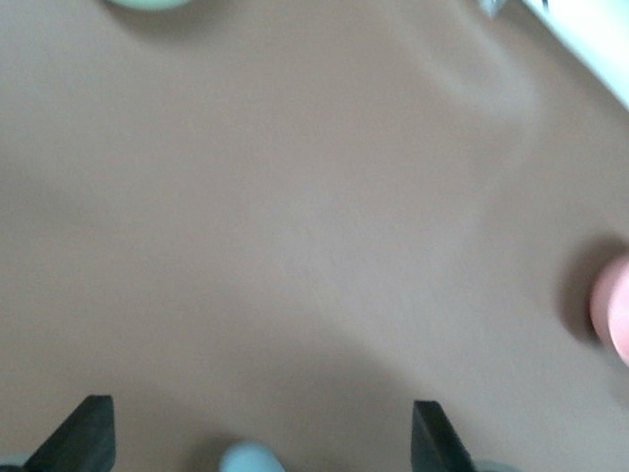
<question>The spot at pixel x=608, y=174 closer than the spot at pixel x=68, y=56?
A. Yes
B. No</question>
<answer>B</answer>
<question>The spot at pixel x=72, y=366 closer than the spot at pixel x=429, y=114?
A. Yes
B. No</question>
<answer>A</answer>
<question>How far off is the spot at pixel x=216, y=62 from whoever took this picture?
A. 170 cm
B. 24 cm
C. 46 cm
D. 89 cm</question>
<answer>C</answer>
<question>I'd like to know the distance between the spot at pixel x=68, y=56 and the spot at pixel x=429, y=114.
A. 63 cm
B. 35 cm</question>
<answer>B</answer>
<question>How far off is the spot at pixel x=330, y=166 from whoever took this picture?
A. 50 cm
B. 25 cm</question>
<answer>A</answer>
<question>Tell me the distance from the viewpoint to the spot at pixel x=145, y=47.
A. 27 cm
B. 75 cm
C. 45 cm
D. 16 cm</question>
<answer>C</answer>
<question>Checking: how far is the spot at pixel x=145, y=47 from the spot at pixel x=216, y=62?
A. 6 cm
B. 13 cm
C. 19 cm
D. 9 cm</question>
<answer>A</answer>
